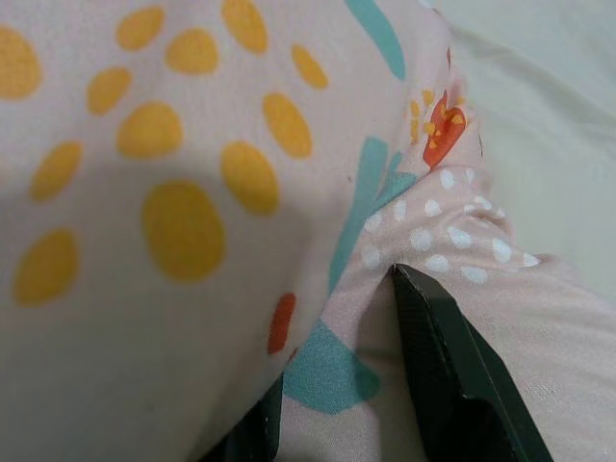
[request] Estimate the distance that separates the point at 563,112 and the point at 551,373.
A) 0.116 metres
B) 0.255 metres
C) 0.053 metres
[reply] B
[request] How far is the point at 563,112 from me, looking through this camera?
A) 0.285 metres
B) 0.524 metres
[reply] A
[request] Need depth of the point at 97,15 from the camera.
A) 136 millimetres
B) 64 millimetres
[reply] B
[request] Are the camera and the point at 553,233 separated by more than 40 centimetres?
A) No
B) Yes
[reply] A
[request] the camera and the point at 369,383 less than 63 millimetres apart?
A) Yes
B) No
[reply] B
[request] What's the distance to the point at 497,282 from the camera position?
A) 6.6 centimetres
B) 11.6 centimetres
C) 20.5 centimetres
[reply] B
